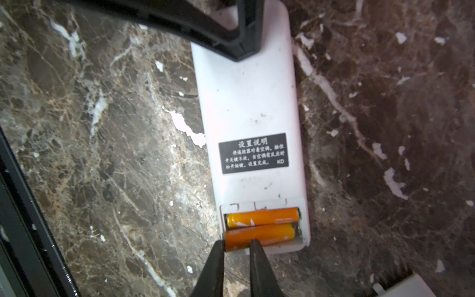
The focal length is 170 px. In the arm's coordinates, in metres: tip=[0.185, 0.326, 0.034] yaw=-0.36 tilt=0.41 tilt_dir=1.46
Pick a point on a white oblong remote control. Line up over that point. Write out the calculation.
White oblong remote control: at (250, 108)
Going straight down, the gripper lands at: (233, 249)
Error right in the picture ~ 0.009 m
Error up in the picture ~ 0.074 m
Picture right, in the arm's axes = (cos(yaw), sin(yaw)) = (cos(-0.36), sin(-0.36)) = (0.936, -0.352)
Picture up, in the arm's axes = (-sin(yaw), cos(yaw)) = (0.352, 0.936)
Move = error right * picture right + error up * picture up = 0.009 * (0.936, -0.352) + 0.074 * (0.352, 0.936) = (0.034, 0.066) m
Target = tip + move = (0.185, 0.326) + (0.034, 0.066) = (0.219, 0.392) m
Length of the move = sqrt(0.034**2 + 0.066**2) = 0.074 m
Lined up to begin with (within 0.02 m)? 0.074 >= 0.02, so no
